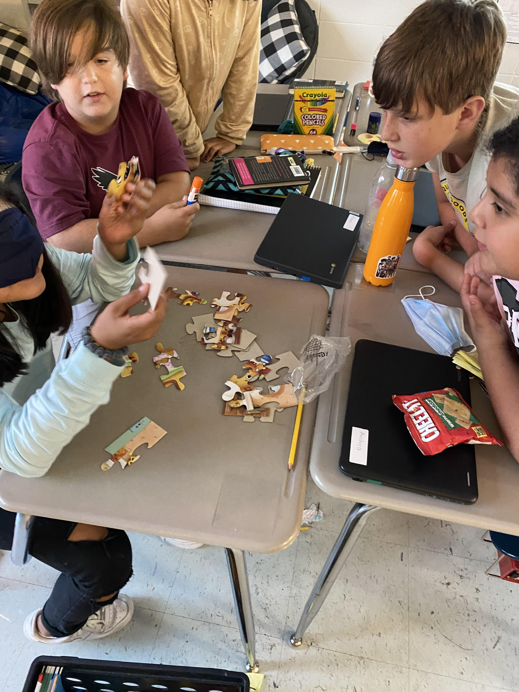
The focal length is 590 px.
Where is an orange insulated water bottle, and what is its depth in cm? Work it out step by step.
Location: (392, 230)
Edge pixels: (375, 285), (408, 169)
Size in the image = √((408 - 375)² + (285 - 169)²) = 121 px
True size ≈ 22.1 cm
Depth = focal length · true size / size in the image = 590 · 22.1 / 121 = 107.8 cm
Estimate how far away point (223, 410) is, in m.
0.936
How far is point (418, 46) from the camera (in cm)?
105.6
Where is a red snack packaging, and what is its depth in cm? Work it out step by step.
Location: (442, 421)
Edge pixels: (394, 403), (502, 443)
Size in the image = √((502 - 394)² + (443 - 403)²) = 115 px
True size ≈ 17.2 cm
Depth = focal length · true size / size in the image = 590 · 17.2 / 115 = 88.2 cm
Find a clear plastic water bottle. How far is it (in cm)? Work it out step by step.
Location: (376, 201)
Edge pixels: (360, 249), (390, 151)
Size in the image = √((390 - 360)² + (249 - 151)²) = 102 px
True size ≈ 21.7 cm
Depth = focal length · true size / size in the image = 590 · 21.7 / 102 = 125.5 cm
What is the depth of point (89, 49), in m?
1.096
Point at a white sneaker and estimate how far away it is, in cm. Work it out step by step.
Location: (91, 625)
Edge pixels: (26, 636), (133, 613)
Size in the image = √((133 - 26)² + (636 - 613)²) = 109 px
True size ≈ 22.7 cm
Depth = focal length · true size / size in the image = 590 · 22.7 / 109 = 122.9 cm
